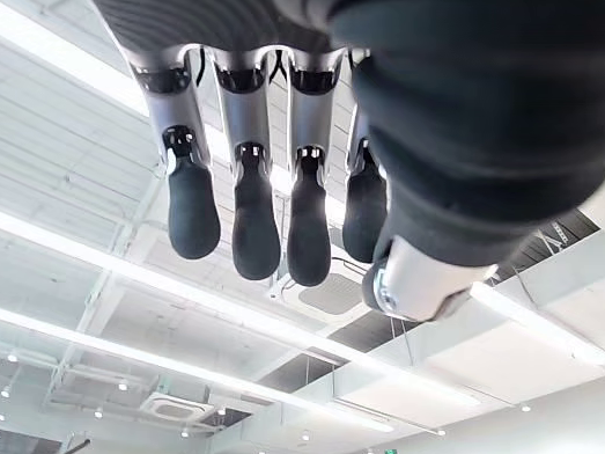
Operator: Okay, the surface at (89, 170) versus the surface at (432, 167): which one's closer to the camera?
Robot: surface at (432, 167)
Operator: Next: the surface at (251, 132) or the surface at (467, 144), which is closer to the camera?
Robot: surface at (467, 144)
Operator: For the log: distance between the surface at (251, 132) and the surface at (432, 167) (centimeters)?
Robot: 9
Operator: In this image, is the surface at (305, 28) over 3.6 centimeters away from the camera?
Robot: yes
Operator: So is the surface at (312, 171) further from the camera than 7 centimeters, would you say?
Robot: yes
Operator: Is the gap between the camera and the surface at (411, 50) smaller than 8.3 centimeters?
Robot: yes
